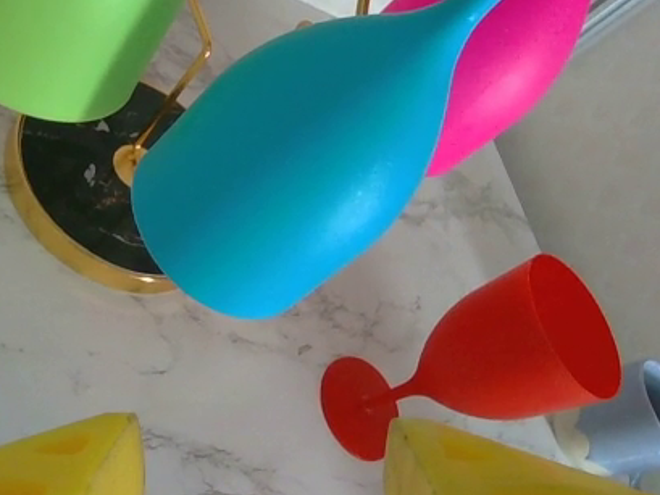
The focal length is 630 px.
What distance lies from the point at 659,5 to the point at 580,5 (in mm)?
620

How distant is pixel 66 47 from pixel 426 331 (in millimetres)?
421

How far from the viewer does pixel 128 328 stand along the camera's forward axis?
35.7 cm

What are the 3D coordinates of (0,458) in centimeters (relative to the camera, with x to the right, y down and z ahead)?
(-3.9, 2.5, 7.1)

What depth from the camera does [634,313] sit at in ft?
2.460

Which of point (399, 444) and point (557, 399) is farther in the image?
point (557, 399)

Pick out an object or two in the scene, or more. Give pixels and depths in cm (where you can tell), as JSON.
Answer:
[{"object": "grey mug", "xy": [643, 424], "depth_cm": 54.5}, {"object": "blue glass", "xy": [312, 176]}]

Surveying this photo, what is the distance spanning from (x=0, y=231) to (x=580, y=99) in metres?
0.721

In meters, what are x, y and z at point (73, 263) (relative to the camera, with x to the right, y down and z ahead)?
(-0.146, 0.009, 0.345)

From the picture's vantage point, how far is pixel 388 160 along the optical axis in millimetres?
185

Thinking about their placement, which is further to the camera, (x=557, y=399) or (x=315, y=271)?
(x=557, y=399)

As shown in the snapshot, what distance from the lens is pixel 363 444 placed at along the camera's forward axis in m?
0.439

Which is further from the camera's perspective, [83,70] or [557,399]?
[557,399]

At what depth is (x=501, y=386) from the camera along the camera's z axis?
0.349 meters

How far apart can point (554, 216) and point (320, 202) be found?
0.702m

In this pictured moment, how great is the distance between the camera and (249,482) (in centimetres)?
36.4

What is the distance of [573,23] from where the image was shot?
25.4 cm

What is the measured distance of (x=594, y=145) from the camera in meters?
0.806
